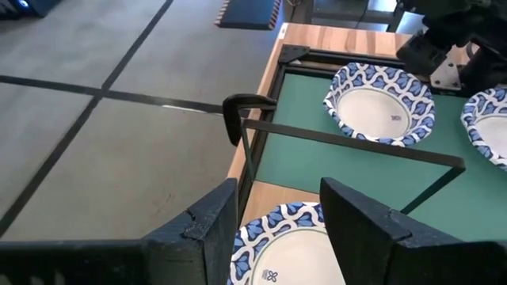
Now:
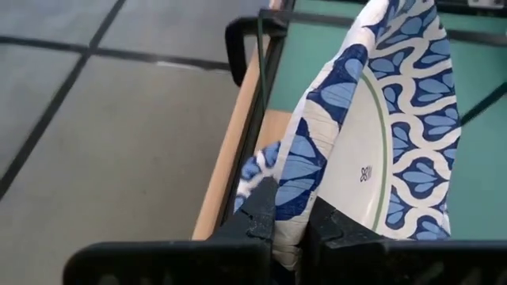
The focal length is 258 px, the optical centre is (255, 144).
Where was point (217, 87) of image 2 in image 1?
[218, 130]
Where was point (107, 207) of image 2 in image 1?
hidden
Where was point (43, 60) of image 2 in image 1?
[57, 101]
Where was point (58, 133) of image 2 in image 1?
[64, 171]
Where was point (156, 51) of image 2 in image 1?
[162, 95]
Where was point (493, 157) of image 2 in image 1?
[451, 224]
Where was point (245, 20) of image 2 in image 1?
[241, 97]
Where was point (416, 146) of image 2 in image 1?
hidden
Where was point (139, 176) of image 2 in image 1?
[139, 215]
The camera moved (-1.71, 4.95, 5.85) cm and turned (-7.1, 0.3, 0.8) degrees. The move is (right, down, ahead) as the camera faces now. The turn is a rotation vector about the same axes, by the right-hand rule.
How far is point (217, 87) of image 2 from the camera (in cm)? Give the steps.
Same point in image 1: (218, 130)
Lens distortion: small
Corrected for the turn = (218, 130) rotated by (7.1, -0.3, -0.8) degrees = (216, 98)
Parallax in y = 98 - 87 = 11 px
Pixels from centre = 98 - 144 = -46 px
Depth = (focal length × move down - pixels from centre × move ahead) / parallax = (258 × 4.95 - (-46) × 5.85) / 11 = (1277.1 - (-269.1)) / 11 = 1546.2 / 11 = 140.6 cm
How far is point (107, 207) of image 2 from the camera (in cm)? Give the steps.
Same point in image 1: hidden, so can't triangulate
Depth by eye ≈ 113.5 cm
